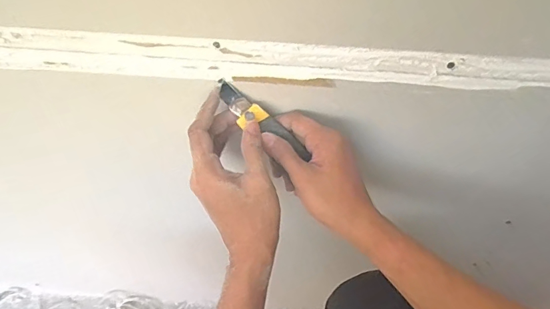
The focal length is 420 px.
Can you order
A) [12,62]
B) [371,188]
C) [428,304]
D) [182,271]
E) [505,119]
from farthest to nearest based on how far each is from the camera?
[182,271]
[371,188]
[505,119]
[12,62]
[428,304]

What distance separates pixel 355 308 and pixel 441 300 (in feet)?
0.297

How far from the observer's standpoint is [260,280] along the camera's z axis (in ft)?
1.278

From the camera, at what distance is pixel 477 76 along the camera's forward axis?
16.45 inches

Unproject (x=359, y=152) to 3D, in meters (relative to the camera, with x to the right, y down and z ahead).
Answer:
(0.106, -0.002, 0.526)

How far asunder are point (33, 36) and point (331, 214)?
341 mm

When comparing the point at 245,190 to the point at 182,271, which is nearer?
the point at 245,190

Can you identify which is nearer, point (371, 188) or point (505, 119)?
point (505, 119)

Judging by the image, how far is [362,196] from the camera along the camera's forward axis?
421 mm

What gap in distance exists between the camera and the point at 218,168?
1.318 feet

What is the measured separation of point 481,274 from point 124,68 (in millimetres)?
624

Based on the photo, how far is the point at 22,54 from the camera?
421 mm

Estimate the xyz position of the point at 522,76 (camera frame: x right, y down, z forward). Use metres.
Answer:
(0.245, -0.078, 0.414)

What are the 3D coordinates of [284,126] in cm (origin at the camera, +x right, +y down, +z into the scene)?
(1.0, -3.0, 45.0)

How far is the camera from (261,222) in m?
0.400

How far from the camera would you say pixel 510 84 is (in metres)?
0.423

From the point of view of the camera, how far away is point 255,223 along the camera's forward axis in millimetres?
398

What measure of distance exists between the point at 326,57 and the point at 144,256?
0.649 meters

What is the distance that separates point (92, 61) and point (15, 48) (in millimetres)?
75

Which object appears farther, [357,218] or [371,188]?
[371,188]

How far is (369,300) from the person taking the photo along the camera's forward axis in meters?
0.424

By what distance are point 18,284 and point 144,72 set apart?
0.645 m

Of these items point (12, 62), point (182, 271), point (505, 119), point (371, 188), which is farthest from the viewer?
point (182, 271)
